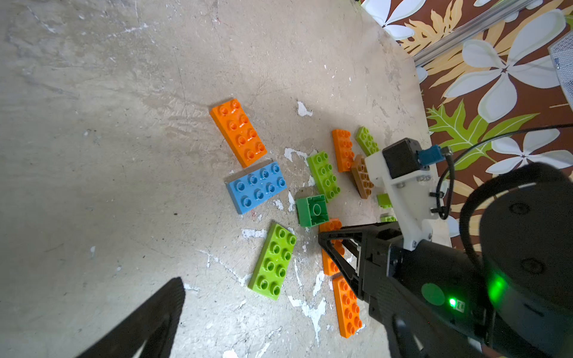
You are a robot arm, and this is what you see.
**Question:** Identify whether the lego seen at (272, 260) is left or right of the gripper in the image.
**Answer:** left

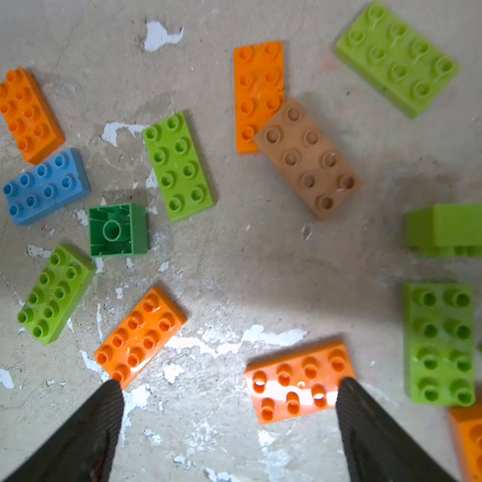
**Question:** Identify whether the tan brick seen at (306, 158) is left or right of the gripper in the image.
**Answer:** right

